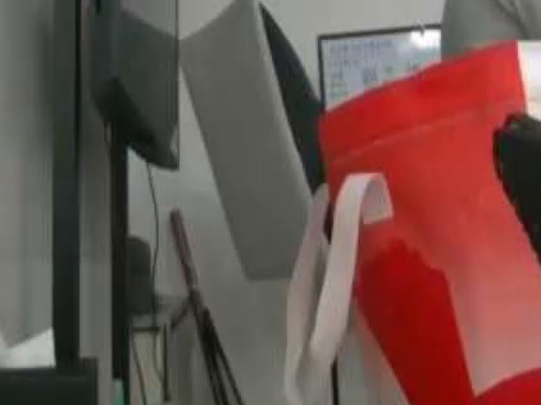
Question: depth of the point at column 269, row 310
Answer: The z-distance from the camera to the point at column 269, row 310 is 119.6 inches.

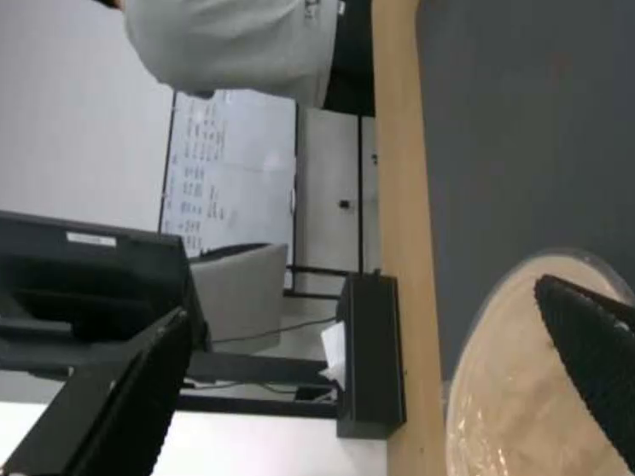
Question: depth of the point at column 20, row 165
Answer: The z-distance from the camera to the point at column 20, row 165 is 111.3 inches.

